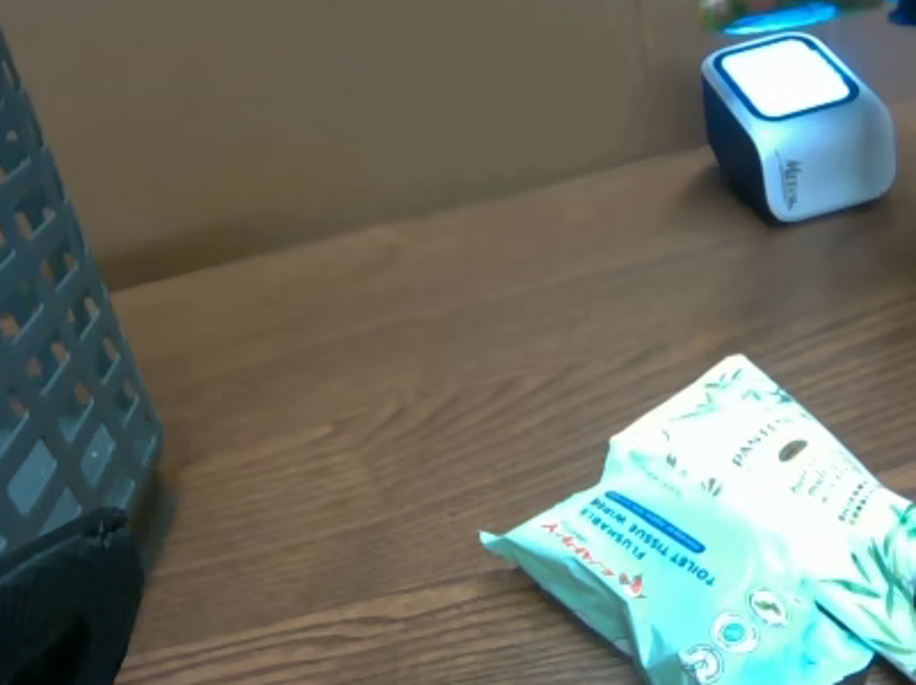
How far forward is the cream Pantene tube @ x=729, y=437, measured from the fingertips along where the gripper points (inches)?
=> 6.5
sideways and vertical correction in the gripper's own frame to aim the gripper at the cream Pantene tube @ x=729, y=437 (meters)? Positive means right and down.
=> 0.085, 0.109
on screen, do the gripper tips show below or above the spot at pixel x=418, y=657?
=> above
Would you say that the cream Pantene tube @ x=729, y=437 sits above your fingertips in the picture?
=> yes
